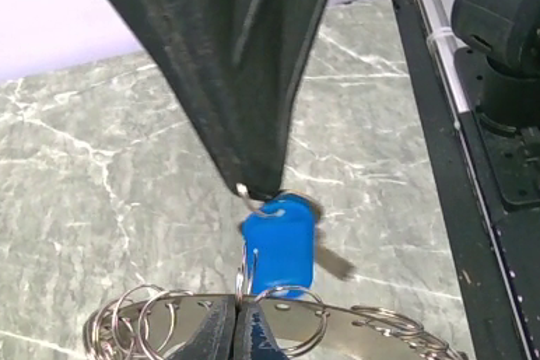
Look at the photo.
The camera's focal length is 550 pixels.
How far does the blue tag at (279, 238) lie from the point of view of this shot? 168 mm
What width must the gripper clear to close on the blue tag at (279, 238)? 21 mm
